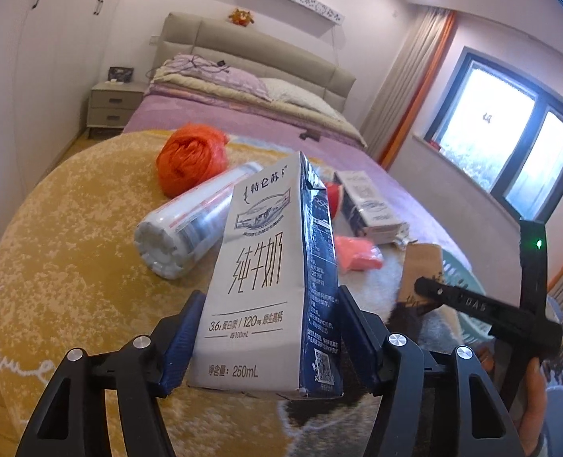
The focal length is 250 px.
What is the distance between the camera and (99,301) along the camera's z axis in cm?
13.0

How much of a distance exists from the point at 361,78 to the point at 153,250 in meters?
2.906

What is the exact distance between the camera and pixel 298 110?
5.326 ft

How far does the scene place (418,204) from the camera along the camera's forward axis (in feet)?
4.788

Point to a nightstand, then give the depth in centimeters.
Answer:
(114, 102), 138.8 centimeters

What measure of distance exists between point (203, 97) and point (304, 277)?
4.925ft

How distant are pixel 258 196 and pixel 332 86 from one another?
2.501 m

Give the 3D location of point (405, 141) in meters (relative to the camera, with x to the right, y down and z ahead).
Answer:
(1.319, -0.924, 2.240)

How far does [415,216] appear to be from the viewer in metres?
1.219

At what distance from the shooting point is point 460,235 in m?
1.686

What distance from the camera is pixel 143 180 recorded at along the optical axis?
0.234 meters

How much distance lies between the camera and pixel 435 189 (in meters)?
1.936

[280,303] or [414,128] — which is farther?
[414,128]

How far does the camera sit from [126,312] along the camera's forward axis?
136 mm

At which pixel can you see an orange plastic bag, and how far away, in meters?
(192,159), 0.213 meters

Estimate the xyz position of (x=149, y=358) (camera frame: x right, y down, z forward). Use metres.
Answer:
(-0.043, 0.043, 0.064)

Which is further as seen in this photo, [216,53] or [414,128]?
[414,128]

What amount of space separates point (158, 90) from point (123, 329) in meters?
1.470

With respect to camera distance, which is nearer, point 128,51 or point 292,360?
point 292,360
